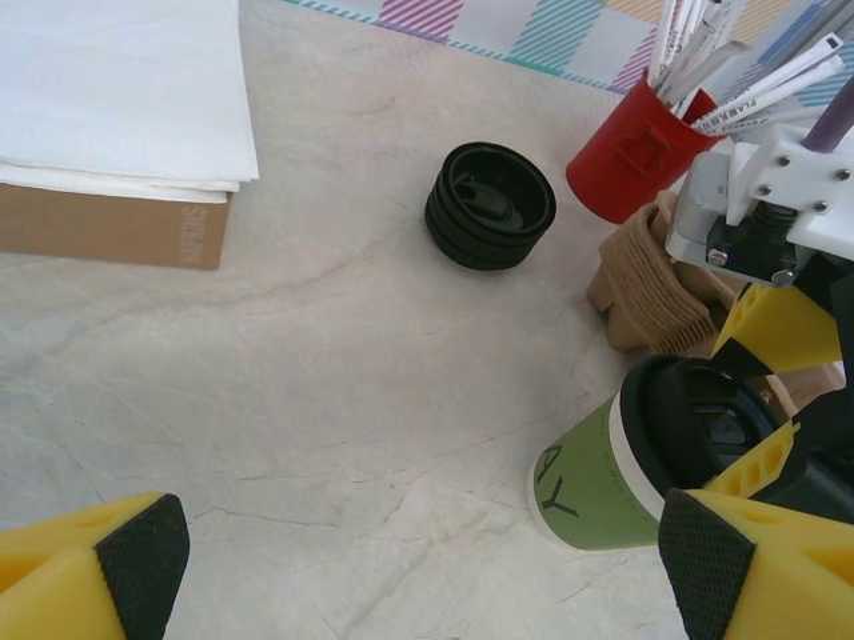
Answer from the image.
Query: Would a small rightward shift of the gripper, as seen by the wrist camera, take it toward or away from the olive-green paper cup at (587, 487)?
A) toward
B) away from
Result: A
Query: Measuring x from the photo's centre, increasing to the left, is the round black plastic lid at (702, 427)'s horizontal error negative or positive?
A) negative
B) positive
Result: A
